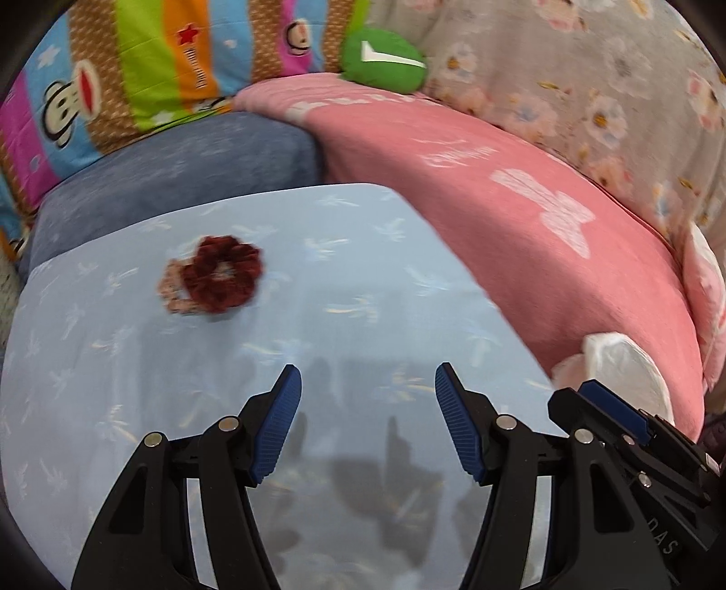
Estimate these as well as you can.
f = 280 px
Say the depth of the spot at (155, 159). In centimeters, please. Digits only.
43.2
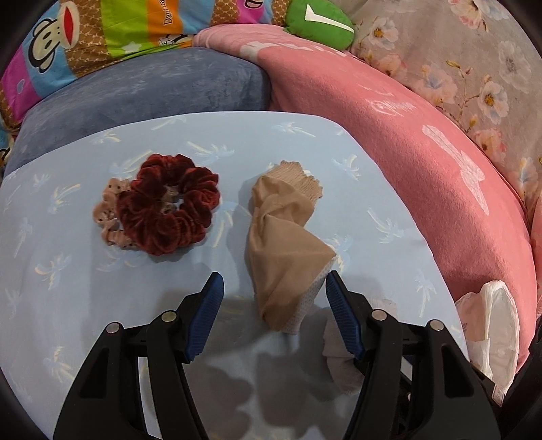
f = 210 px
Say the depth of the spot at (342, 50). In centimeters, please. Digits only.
73.9
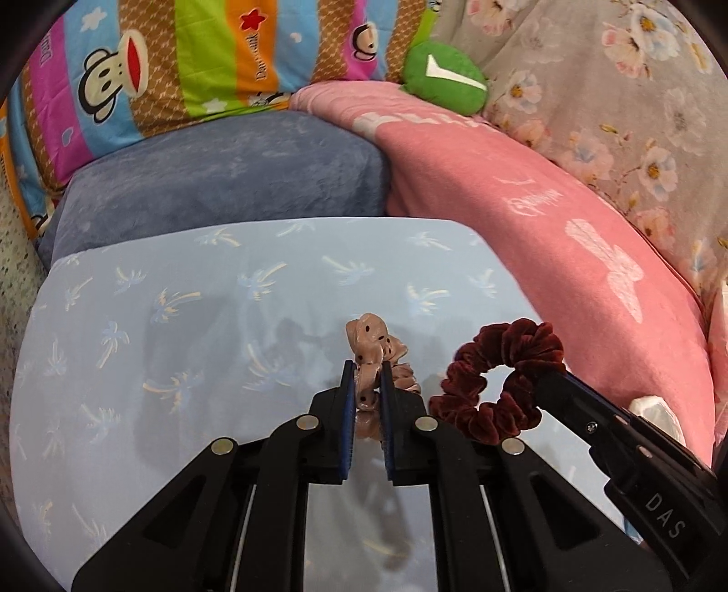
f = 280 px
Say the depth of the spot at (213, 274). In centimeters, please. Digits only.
25.0
